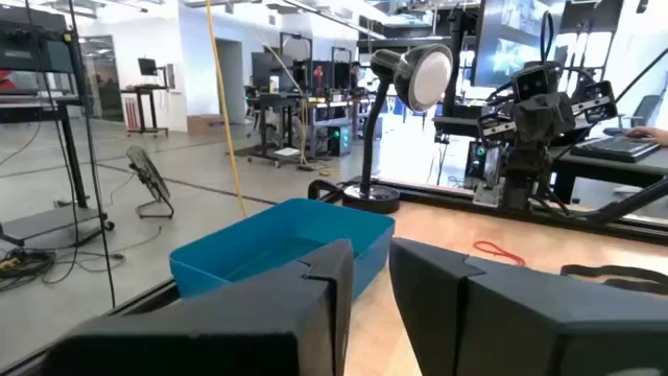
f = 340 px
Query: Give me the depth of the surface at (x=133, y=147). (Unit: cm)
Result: 293.5 cm
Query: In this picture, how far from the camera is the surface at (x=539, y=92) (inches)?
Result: 20.7 in
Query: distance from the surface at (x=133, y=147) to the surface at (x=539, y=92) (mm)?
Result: 3203 mm
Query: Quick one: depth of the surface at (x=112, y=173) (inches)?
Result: 149.7 in
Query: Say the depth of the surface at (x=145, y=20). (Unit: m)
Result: 5.017 m
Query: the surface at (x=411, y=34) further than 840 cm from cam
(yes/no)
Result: no
